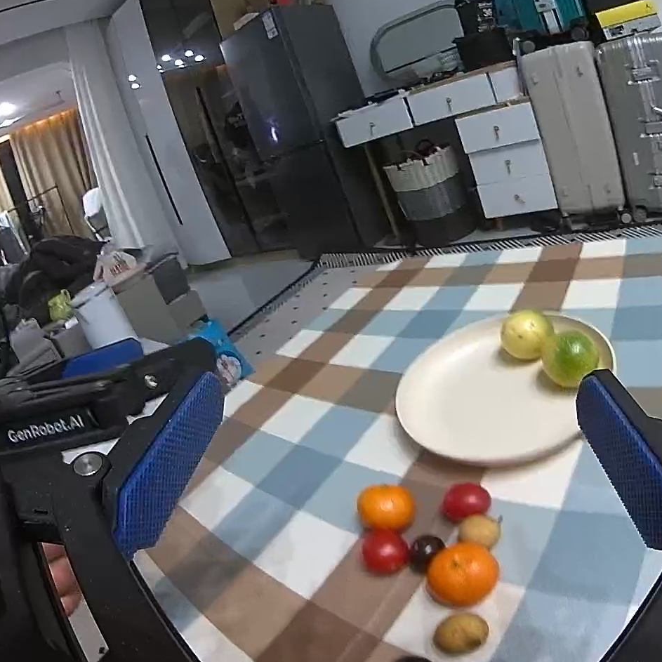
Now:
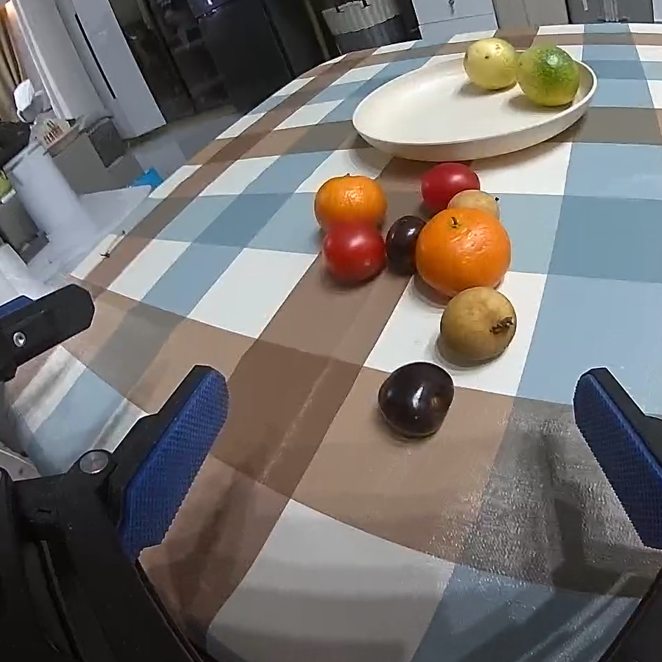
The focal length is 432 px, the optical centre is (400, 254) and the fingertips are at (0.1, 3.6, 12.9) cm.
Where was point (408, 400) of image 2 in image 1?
out of view
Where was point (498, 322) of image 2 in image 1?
[472, 640]
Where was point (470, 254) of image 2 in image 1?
[463, 587]
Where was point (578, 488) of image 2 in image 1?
out of view
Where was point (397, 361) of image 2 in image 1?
[405, 643]
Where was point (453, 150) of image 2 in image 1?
[475, 461]
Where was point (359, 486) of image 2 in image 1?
out of view
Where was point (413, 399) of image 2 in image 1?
out of view
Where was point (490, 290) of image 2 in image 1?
[473, 615]
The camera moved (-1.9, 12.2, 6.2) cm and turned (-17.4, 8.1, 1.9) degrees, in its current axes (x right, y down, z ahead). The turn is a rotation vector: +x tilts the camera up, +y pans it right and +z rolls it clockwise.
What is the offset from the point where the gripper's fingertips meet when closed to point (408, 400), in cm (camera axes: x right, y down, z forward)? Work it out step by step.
In image 1: out of view, so can't triangulate
Depth ≈ 14.1 cm
Right of the camera ≈ 0.3 cm
Down from the camera ≈ 5.0 cm
Offset = (right, down, depth) − fingertips = (0.3, 5.0, 14.1) − (0.1, 3.6, 12.9) = (0.2, 1.4, 1.2) cm
Is that point where the fingertips would close? maybe
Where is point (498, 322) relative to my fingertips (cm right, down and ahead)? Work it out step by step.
In image 1: (472, 640)
Lens distortion: too large to triangulate
Depth ≈ 15.3 cm
Right of the camera ≈ 3.6 cm
Down from the camera ≈ 2.5 cm
Offset = (right, down, depth) − fingertips = (3.6, 2.5, 15.3) − (0.1, 3.6, 12.9) = (3.5, -1.1, 2.4) cm
Is that point where the fingertips would close? no
